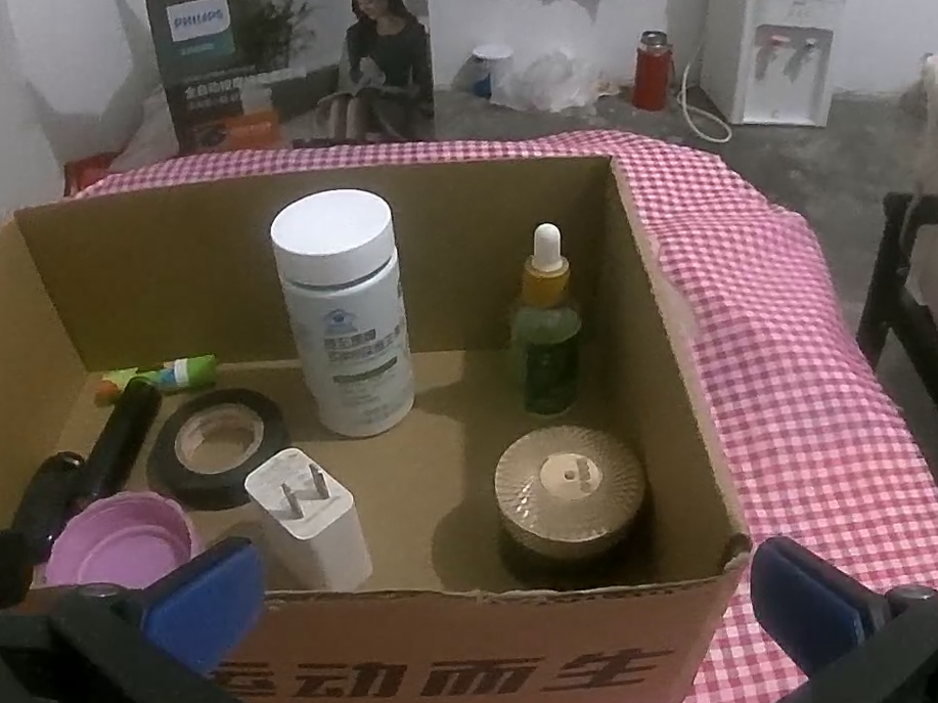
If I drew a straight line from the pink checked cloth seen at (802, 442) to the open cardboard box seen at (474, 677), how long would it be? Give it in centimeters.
20.6 cm
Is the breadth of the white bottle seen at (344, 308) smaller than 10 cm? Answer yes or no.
Yes
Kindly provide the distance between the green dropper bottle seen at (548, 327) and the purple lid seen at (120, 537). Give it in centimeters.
20.9 cm
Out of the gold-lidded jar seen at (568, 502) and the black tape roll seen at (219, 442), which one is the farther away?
The black tape roll
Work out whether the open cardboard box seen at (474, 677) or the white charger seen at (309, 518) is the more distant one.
The white charger
